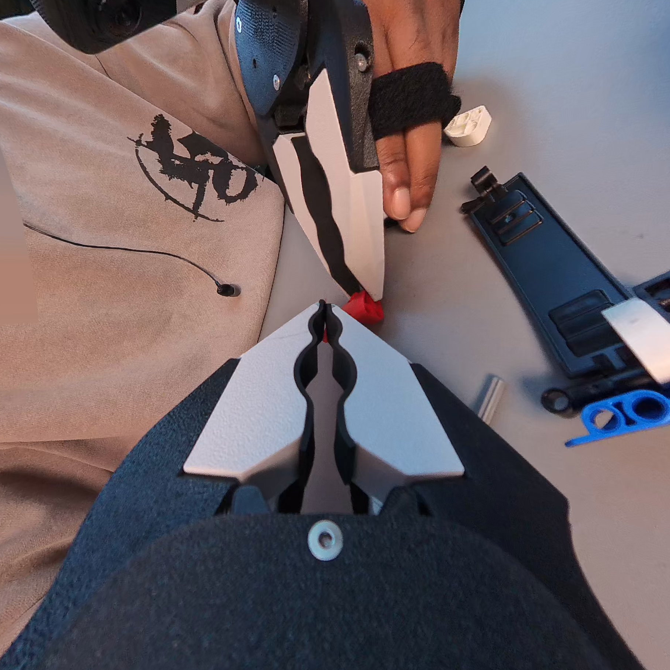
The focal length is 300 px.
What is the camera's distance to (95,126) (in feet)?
0.81

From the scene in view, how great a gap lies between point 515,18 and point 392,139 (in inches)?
4.46

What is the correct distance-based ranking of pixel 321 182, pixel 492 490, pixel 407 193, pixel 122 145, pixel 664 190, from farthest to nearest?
pixel 122 145
pixel 321 182
pixel 407 193
pixel 664 190
pixel 492 490

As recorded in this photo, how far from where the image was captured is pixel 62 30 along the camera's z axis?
0.10 m

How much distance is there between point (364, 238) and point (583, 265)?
0.274 feet

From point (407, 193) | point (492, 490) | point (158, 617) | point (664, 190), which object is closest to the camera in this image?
point (158, 617)

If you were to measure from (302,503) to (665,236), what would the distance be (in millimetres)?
189

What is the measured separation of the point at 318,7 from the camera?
0.11 metres

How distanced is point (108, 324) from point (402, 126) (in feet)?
0.81

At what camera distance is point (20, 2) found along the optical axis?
2776 millimetres

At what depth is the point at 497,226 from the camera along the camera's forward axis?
126 mm

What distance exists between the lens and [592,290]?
9.6cm

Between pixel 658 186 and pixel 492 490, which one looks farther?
pixel 658 186

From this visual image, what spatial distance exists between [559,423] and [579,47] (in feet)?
0.52

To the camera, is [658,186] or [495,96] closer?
[658,186]

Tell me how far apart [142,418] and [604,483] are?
275 mm

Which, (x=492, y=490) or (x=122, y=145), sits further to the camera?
(x=122, y=145)

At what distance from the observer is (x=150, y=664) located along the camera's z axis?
0.04m

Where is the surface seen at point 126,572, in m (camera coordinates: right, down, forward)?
(-0.032, 0.036, 0.045)

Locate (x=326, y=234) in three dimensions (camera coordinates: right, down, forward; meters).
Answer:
(-0.005, -0.058, 0.170)

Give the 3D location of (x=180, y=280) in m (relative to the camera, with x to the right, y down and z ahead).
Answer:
(-0.141, -0.050, 0.264)

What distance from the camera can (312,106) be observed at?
13.0 centimetres

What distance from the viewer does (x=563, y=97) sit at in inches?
4.98
